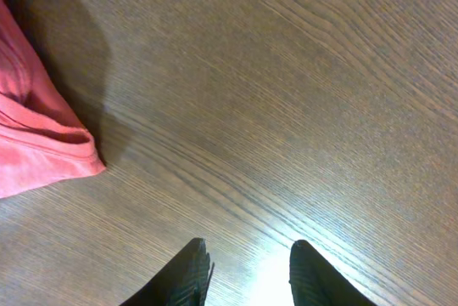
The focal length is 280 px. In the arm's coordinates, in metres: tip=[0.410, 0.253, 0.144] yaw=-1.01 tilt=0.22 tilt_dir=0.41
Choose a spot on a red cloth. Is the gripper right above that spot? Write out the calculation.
Red cloth: at (38, 152)
Where the gripper would land: (243, 156)
Offset right in the image ≈ -0.166 m
Offset up in the image ≈ 0.008 m
Image right, in the arm's axes = (cos(yaw), sin(yaw)) = (cos(-1.01), sin(-1.01)) = (0.532, -0.847)
Image up, in the arm's axes = (-sin(yaw), cos(yaw)) = (0.847, 0.532)
Move = offset right × image right + offset up × image up = -0.166 × (0.532, -0.847) + 0.008 × (0.847, 0.532) = (-0.082, 0.145) m
Target = tip + move = (0.410, 0.253) + (-0.082, 0.145) = (0.328, 0.398) m
Length of the move = √((-0.082)² + 0.145²) = 0.167 m
Lined up (within 0.02 m)? 0.167 ≥ 0.02, so no
